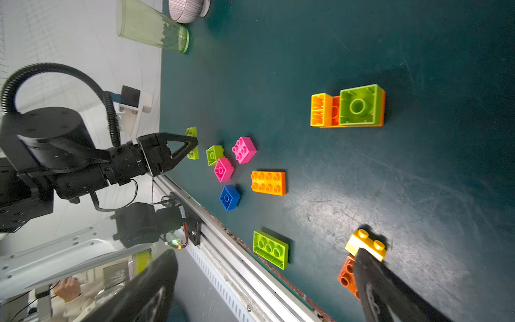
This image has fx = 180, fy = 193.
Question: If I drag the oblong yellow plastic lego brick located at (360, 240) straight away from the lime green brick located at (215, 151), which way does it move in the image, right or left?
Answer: right

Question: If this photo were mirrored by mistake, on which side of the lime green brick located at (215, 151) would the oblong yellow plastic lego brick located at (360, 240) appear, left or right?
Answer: left

